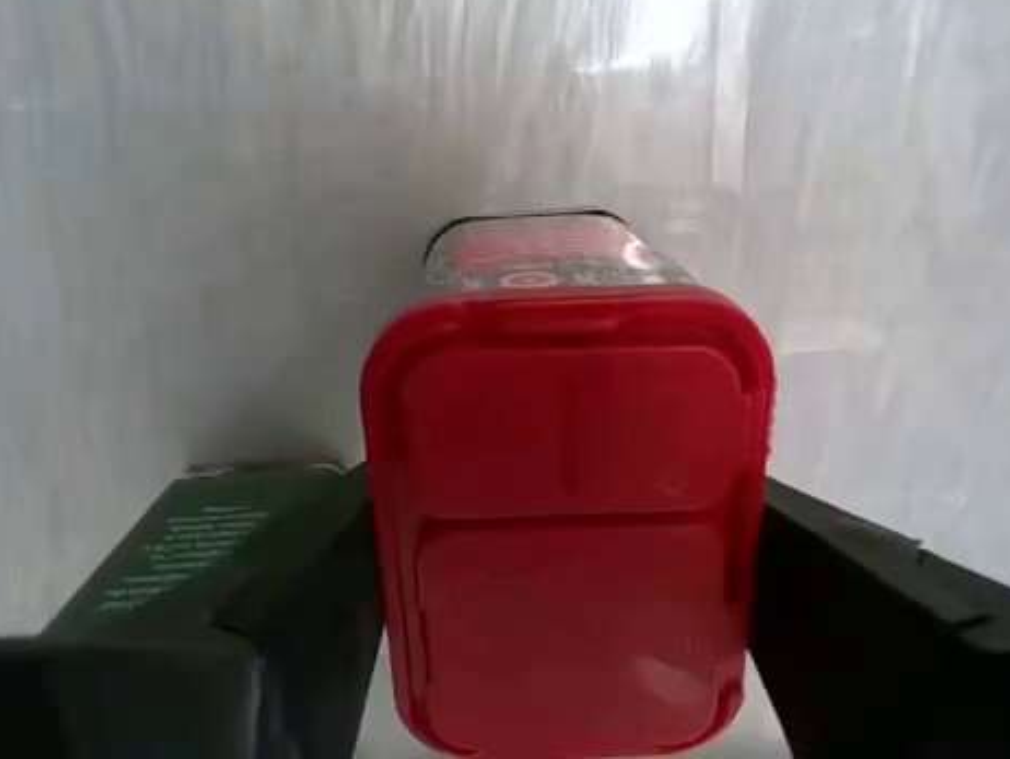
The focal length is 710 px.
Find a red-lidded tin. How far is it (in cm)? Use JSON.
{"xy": [569, 377], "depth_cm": 7.7}
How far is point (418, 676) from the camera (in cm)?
9.0
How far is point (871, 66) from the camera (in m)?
0.14
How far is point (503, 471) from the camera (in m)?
0.08
